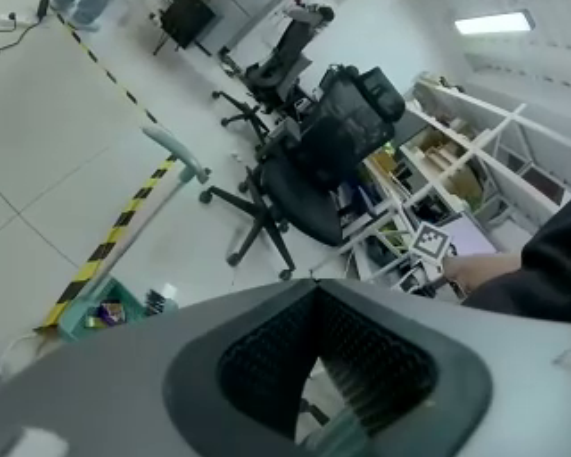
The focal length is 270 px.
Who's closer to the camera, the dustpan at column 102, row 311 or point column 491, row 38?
the dustpan at column 102, row 311

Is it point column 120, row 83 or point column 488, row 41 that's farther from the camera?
point column 488, row 41

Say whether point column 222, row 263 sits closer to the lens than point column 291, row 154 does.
yep

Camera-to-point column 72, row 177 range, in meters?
approximately 0.88 m

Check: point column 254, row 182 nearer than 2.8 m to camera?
yep

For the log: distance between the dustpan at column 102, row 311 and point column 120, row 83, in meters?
approximately 1.30 m

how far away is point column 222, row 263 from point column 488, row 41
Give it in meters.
approximately 4.06 m

